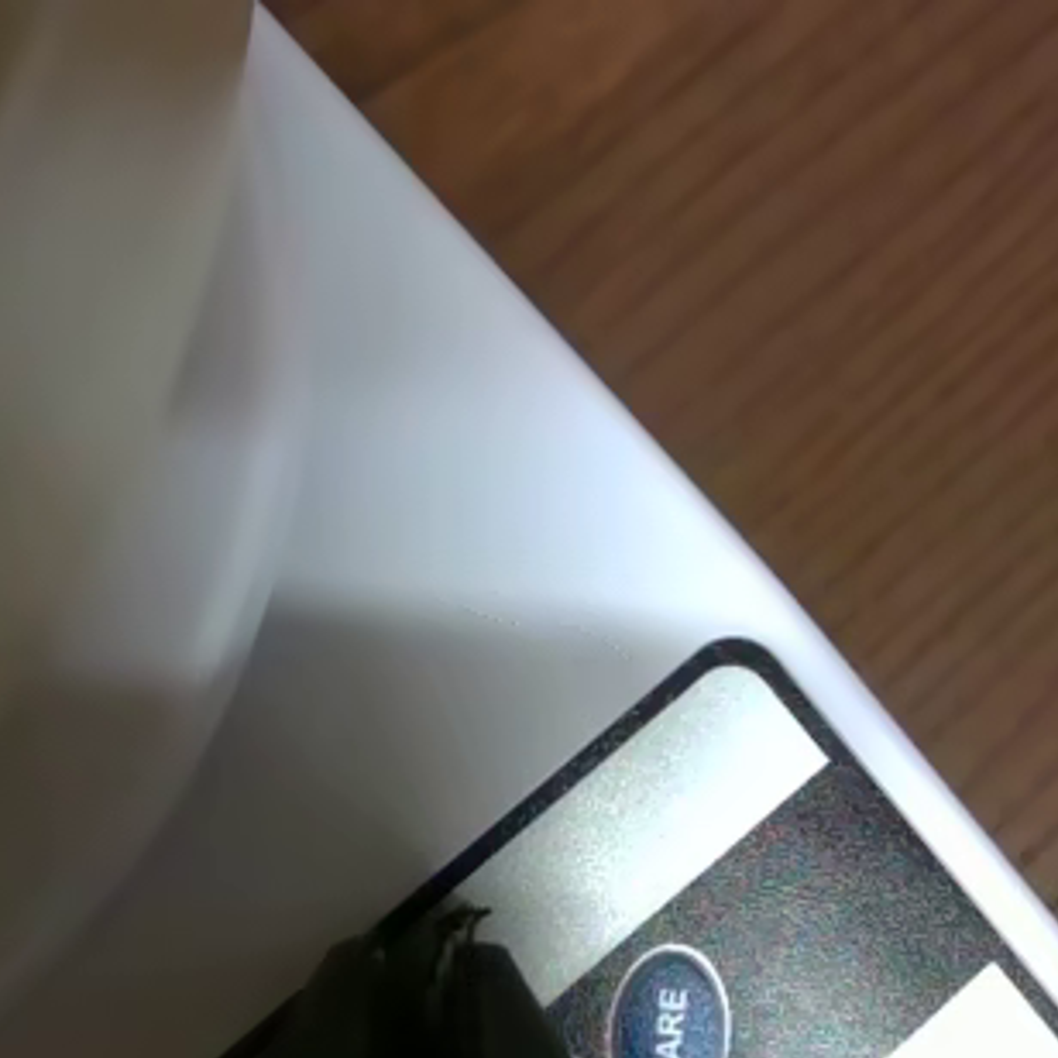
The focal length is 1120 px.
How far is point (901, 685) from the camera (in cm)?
12.0
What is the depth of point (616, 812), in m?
0.10
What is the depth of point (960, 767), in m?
0.12
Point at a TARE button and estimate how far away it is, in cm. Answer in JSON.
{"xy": [668, 1011], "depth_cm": 9.7}
